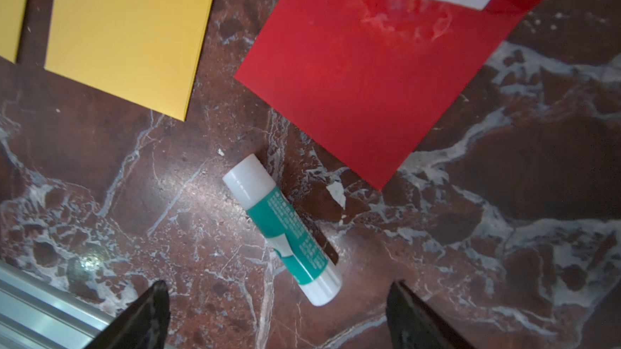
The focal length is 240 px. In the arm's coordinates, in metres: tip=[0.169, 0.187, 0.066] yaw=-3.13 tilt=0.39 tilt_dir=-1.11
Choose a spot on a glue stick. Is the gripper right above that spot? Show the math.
Glue stick: pixel (281, 231)
Where the gripper would land: (290, 244)
Error right in the image: about -0.005 m
Error up in the image: about 0.007 m
Image right, in the arm's axes = (cos(yaw), sin(yaw)) = (cos(-3.13), sin(-3.13)) = (-1.000, -0.012)
Image up, in the arm's axes = (-sin(yaw), cos(yaw)) = (0.012, -1.000)
Move = error right * image right + error up * image up = -0.005 * (-1.000, -0.012) + 0.007 * (0.012, -1.000) = (0.005, -0.007) m
Target = tip + move = (0.169, 0.187) + (0.005, -0.007) = (0.174, 0.180) m
Length of the move = sqrt(0.005^2 + (-0.007)^2) = 0.009 m
Lined up (within 0.02 m)? 0.009 < 0.02, so yes
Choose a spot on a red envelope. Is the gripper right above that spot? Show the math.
Red envelope: pixel (367, 62)
Where the gripper would land: (290, 244)
Error right in the image: about 0.041 m
Error up in the image: about 0.095 m
Image right, in the arm's axes = (cos(yaw), sin(yaw)) = (cos(-3.13), sin(-3.13)) = (-1.000, -0.012)
Image up, in the arm's axes = (-sin(yaw), cos(yaw)) = (0.012, -1.000)
Move = error right * image right + error up * image up = 0.041 * (-1.000, -0.012) + 0.095 * (0.012, -1.000) = (-0.040, -0.095) m
Target = tip + move = (0.169, 0.187) + (-0.040, -0.095) = (0.129, 0.092) m
Length of the move = sqrt((-0.040)^2 + (-0.095)^2) = 0.103 m
Lined up (within 0.02 m)? 0.103 >= 0.02, so no
